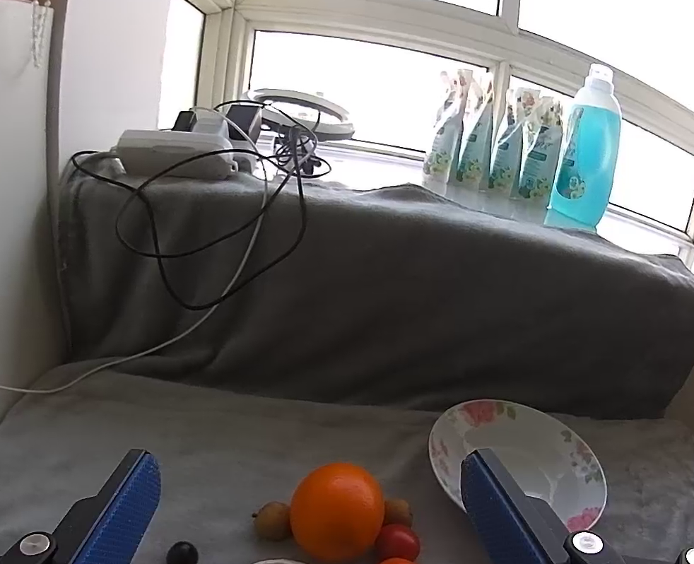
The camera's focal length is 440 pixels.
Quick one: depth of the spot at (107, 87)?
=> Approx. 43.6 centimetres.
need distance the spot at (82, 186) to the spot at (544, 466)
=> Approx. 53.6 centimetres.
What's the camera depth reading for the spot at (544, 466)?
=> Approx. 36.7 centimetres.
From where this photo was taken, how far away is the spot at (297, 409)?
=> Approx. 40.2 centimetres.
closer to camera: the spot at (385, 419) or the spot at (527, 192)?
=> The spot at (385, 419).
